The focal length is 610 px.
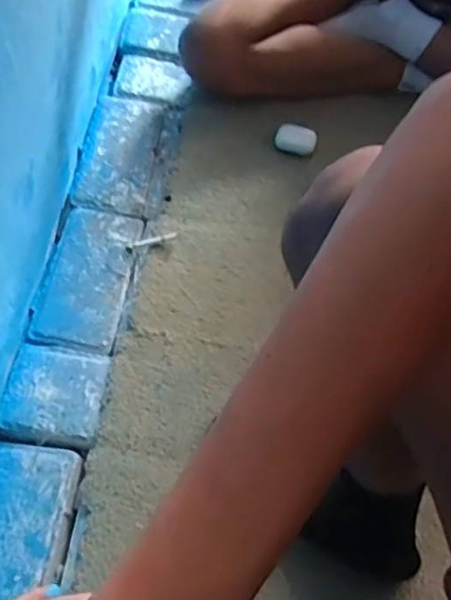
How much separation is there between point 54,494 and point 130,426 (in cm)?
10.7

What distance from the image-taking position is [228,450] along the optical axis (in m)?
0.222

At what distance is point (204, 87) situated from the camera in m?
0.953

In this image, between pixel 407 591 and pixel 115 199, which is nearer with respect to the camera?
pixel 407 591

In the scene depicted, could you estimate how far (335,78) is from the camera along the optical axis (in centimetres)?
95.2

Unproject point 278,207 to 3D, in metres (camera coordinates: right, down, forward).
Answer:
(0.075, -0.133, 0.869)

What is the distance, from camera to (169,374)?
0.730 metres

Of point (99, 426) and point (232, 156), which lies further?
point (232, 156)

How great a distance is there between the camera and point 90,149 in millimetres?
898

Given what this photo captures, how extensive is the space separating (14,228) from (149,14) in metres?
0.570

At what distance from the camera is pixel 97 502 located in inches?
25.87

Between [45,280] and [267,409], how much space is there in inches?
24.74

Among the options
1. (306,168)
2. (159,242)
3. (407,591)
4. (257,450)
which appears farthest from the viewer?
(306,168)

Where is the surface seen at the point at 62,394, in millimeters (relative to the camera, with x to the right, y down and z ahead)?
(-193, 112, 720)

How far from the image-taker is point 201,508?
8.63 inches

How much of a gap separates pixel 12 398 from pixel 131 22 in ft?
2.278

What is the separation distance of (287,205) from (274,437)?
671 millimetres

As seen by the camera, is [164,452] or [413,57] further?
[413,57]

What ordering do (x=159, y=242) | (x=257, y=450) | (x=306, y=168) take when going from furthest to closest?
(x=306, y=168)
(x=159, y=242)
(x=257, y=450)

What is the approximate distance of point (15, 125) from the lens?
2.041ft

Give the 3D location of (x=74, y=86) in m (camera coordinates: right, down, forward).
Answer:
(-0.209, -0.298, 0.818)

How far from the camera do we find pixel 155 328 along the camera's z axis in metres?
0.761

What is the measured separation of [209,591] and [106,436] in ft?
1.631
